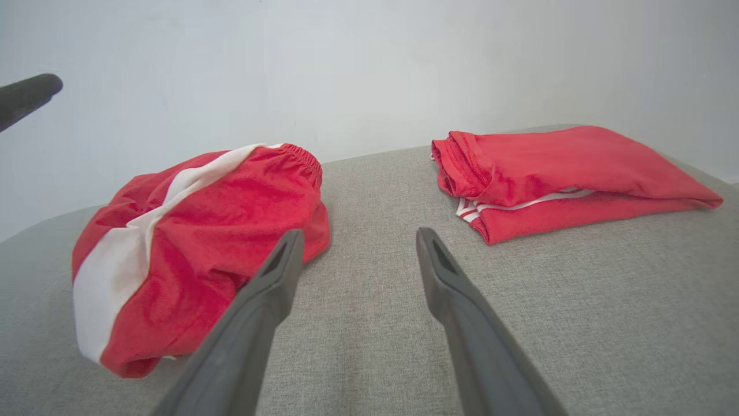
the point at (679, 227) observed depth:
20.6 cm.
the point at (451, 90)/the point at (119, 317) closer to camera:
The point at (119, 317).
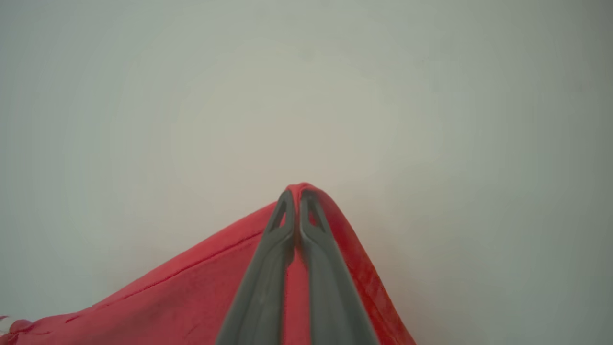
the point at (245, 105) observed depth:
28.2 cm.
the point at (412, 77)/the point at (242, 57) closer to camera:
The point at (412, 77).
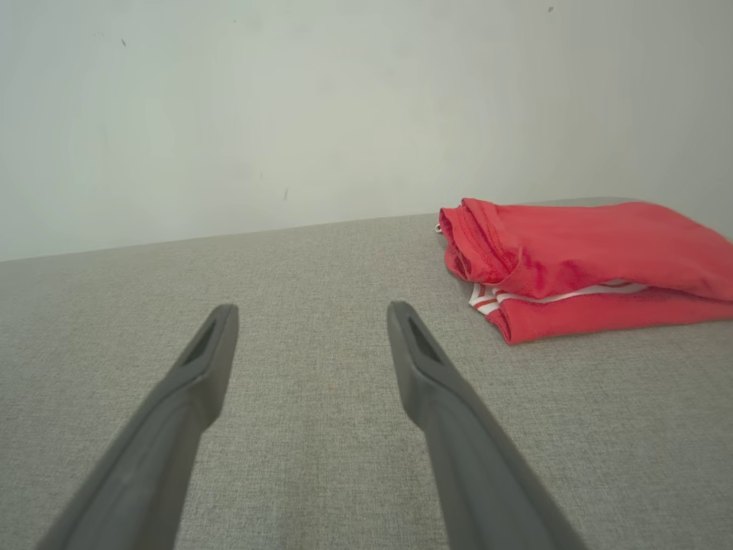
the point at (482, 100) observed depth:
55.6 cm.
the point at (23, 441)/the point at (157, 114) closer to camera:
The point at (23, 441).
